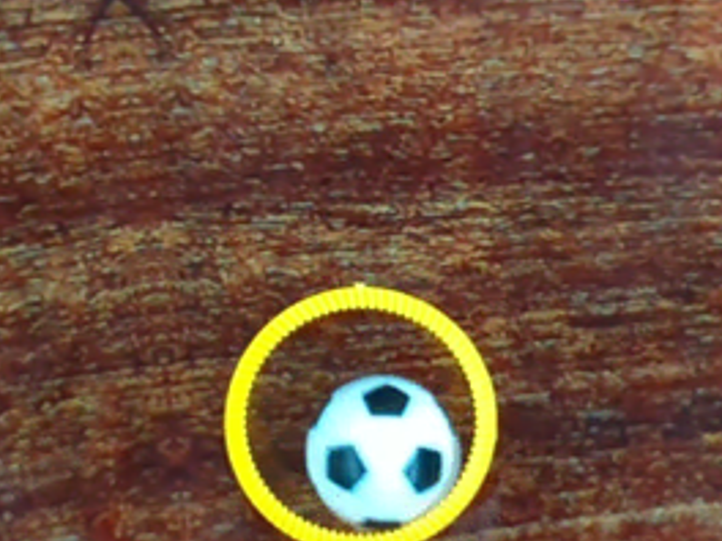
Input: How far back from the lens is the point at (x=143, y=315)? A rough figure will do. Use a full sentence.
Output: Looking through the camera, the point at (x=143, y=315) is about 30 centimetres away.
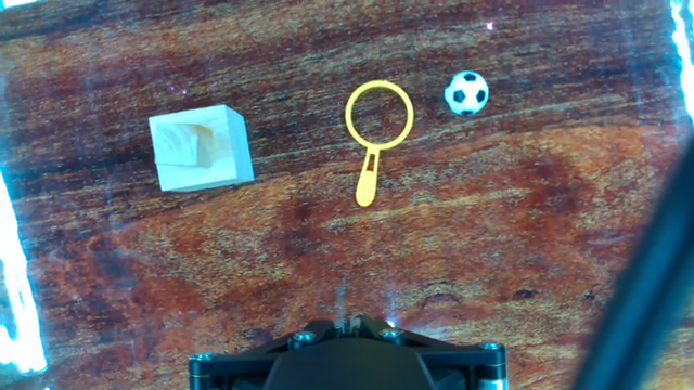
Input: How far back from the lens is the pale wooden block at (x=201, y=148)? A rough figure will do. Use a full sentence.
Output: Looking through the camera, the pale wooden block at (x=201, y=148) is about 35 centimetres away.
